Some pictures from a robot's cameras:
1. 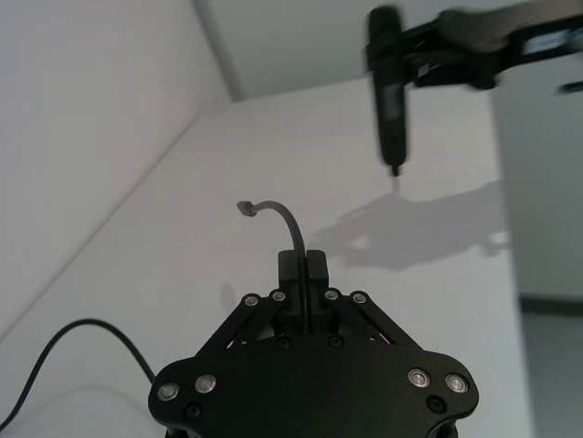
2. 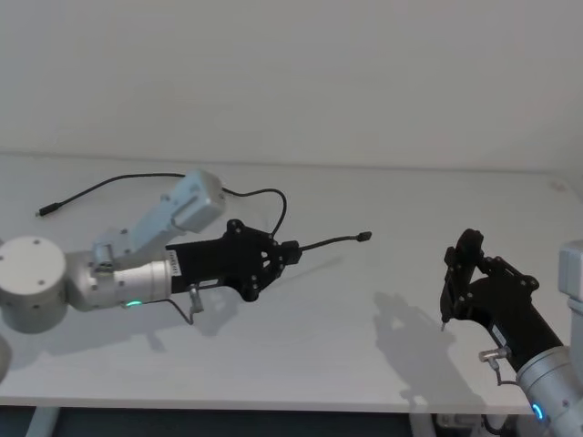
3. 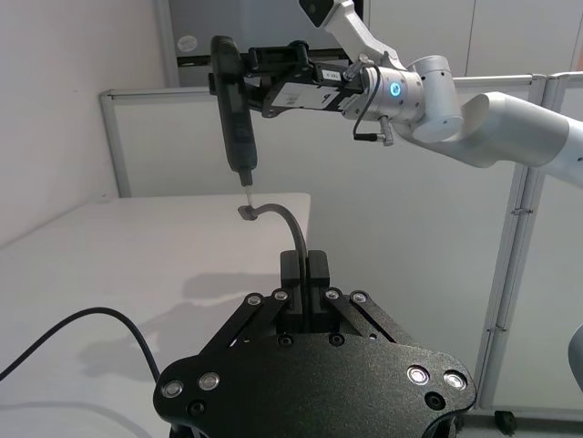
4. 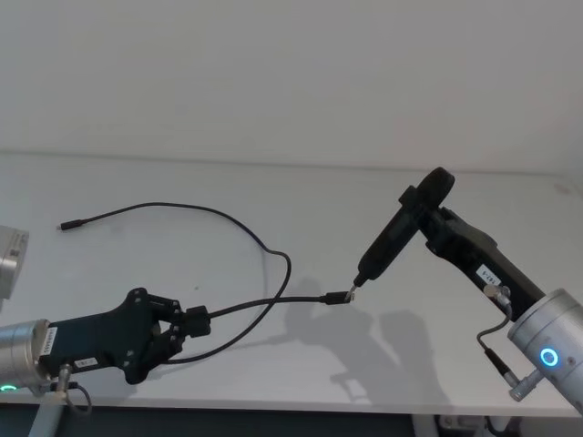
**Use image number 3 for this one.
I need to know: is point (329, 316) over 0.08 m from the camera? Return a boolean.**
true

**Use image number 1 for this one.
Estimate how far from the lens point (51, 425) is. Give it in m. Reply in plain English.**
The camera sees point (51, 425) at a depth of 0.329 m.

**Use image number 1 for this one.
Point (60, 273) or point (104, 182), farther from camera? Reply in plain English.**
Of point (60, 273) and point (104, 182), the one with the larger depth is point (104, 182).

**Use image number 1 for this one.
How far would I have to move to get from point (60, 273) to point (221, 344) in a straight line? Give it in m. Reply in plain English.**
A string stretched from point (60, 273) to point (221, 344) would measure 0.473 m.

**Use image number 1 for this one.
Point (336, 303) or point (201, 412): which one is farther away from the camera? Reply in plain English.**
Of point (336, 303) and point (201, 412), the more distant from the viewpoint is point (336, 303).

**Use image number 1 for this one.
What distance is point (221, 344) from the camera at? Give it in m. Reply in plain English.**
In camera coordinates, point (221, 344) has a depth of 0.134 m.

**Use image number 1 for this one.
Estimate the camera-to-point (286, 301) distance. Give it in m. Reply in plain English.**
From the lens, point (286, 301) is about 0.152 m away.

